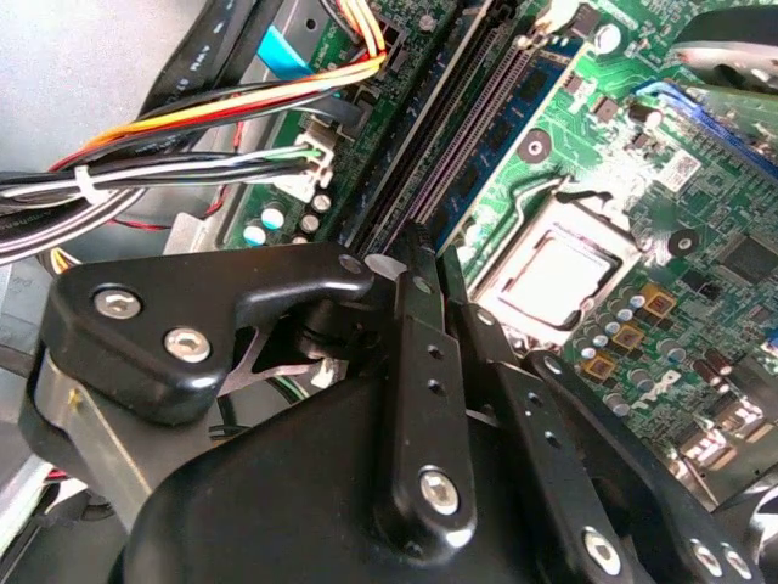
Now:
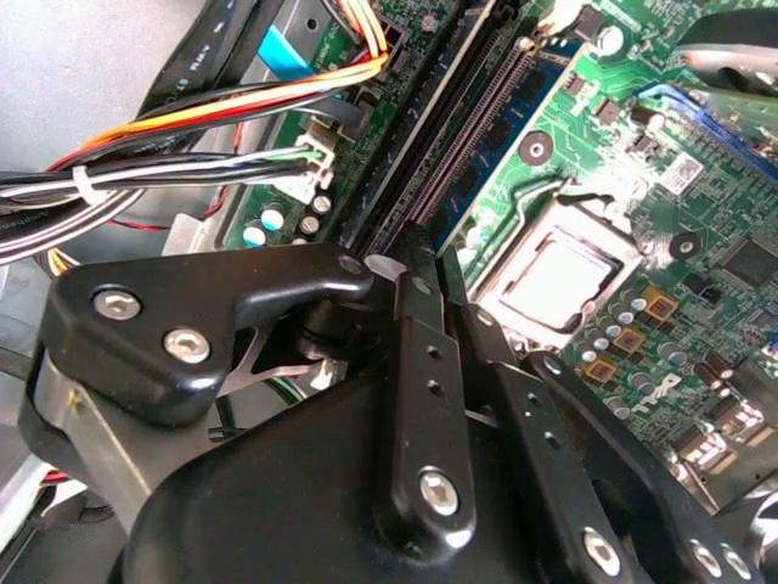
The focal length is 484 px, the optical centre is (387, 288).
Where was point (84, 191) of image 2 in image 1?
[86, 191]
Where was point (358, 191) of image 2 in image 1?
[357, 190]
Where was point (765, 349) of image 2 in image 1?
[764, 346]
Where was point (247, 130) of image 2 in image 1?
[247, 130]
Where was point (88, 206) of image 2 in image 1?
[90, 205]
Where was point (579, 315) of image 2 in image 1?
[578, 312]
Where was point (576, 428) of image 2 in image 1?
on the gripper
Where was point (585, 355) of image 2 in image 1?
[584, 352]
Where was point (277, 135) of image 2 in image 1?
[277, 134]
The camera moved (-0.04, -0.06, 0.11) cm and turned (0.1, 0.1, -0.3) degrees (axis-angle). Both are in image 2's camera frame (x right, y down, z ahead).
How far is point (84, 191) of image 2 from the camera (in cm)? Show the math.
Same point in image 1: (86, 191)
Lens distortion: small
Without the rotation = (86, 191) rotated by (-0.1, -0.1, 0.3) degrees = (85, 190)
Disparity in x = 85 - 84 = 1 px, too small to triangulate
Estimated depth ≈ 11.3 cm
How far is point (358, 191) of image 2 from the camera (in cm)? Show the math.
Same point in image 1: (357, 190)
Lens distortion: small
Without the rotation = (357, 190) rotated by (-0.1, -0.1, 0.3) degrees = (357, 191)
Disparity in x = 357 - 358 = -1 px, too small to triangulate
Estimated depth ≈ 16.3 cm
